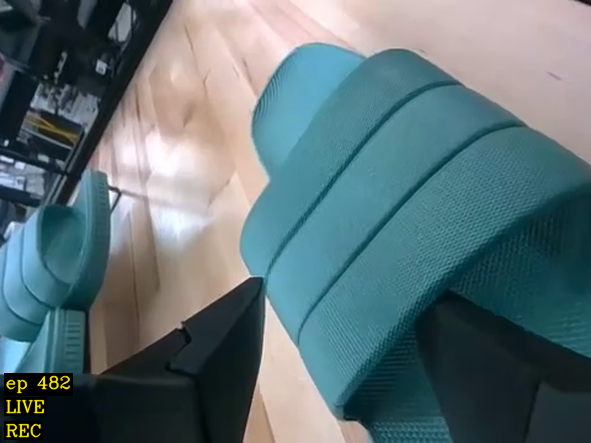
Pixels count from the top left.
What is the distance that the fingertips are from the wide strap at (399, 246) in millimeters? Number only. 21
